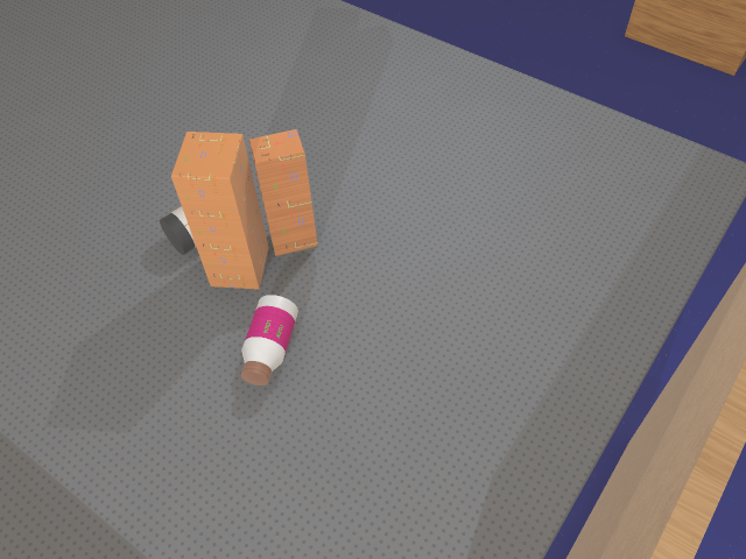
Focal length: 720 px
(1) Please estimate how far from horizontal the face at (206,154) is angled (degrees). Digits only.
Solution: 0
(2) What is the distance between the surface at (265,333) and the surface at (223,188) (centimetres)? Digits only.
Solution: 16.1
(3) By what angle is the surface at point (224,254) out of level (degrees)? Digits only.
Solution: 90
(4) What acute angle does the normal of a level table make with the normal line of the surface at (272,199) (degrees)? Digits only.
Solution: 90
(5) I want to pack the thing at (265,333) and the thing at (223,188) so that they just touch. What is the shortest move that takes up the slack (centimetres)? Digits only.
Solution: 3.7
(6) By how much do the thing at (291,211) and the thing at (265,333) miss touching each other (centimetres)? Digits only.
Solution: 8.6
